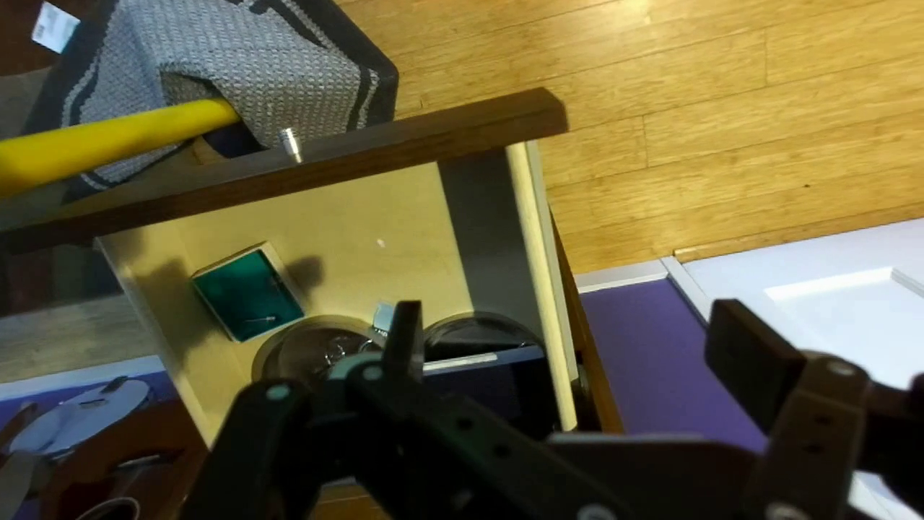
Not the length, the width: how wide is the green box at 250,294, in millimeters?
70
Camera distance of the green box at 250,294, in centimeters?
45.3
